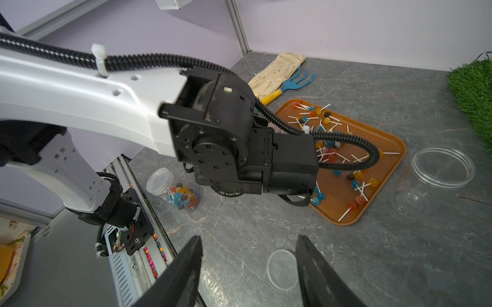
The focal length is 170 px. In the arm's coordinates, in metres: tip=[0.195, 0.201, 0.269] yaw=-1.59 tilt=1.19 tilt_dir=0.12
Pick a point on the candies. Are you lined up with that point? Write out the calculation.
Candies: pixel (359, 176)
Spot straight below the gripper: (299, 286)
Error right in the picture: about 0.145 m
Error up in the picture: about 0.161 m
Picture right, in the arm's axes = (cos(yaw), sin(yaw)) = (cos(-1.59), sin(-1.59)) = (-0.019, -1.000)
Picture up, in the arm's axes = (-sin(yaw), cos(yaw)) = (1.000, -0.019)
Move = error right * picture right + error up * picture up = 0.145 * (-0.019, -1.000) + 0.161 * (1.000, -0.019) = (0.158, -0.148) m
New position = tip + move = (0.195, 0.201) + (0.158, -0.148) = (0.353, 0.053) m
Length of the move = sqrt(0.158^2 + (-0.148)^2) = 0.216 m
Lined up (within 0.02 m)? 0.216 >= 0.02, so no
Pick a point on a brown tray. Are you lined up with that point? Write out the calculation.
Brown tray: pixel (338, 210)
Spot straight below the gripper: (299, 286)
Error right in the picture: about 0.091 m
Error up in the picture: about 0.106 m
Picture right, in the arm's axes = (cos(yaw), sin(yaw)) = (cos(-1.59), sin(-1.59)) = (-0.019, -1.000)
Picture up, in the arm's axes = (-sin(yaw), cos(yaw)) = (1.000, -0.019)
Move = error right * picture right + error up * picture up = 0.091 * (-0.019, -1.000) + 0.106 * (1.000, -0.019) = (0.104, -0.093) m
New position = tip + move = (0.195, 0.201) + (0.104, -0.093) = (0.299, 0.108) m
Length of the move = sqrt(0.104^2 + (-0.093)^2) = 0.140 m
Lined up (within 0.02 m)? 0.140 >= 0.02, so no
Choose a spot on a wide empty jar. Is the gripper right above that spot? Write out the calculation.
Wide empty jar: pixel (436, 176)
Spot straight below the gripper: (299, 286)
Error right in the picture: about 0.198 m
Error up in the picture: about 0.096 m
Picture right, in the arm's axes = (cos(yaw), sin(yaw)) = (cos(-1.59), sin(-1.59)) = (-0.019, -1.000)
Picture up, in the arm's axes = (-sin(yaw), cos(yaw)) = (1.000, -0.019)
Move = error right * picture right + error up * picture up = 0.198 * (-0.019, -1.000) + 0.096 * (1.000, -0.019) = (0.092, -0.200) m
New position = tip + move = (0.195, 0.201) + (0.092, -0.200) = (0.287, 0.001) m
Length of the move = sqrt(0.092^2 + (-0.200)^2) = 0.220 m
Lined up (within 0.02 m)? 0.220 >= 0.02, so no
